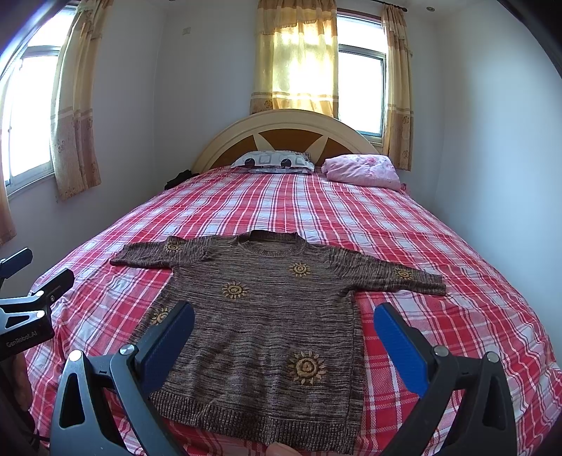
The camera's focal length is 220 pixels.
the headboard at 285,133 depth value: 1.75 m
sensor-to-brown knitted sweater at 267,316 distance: 0.37 m
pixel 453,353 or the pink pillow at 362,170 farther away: The pink pillow at 362,170
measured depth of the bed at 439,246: 0.64 m
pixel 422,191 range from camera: 1.93 m
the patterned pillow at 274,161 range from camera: 1.56 m
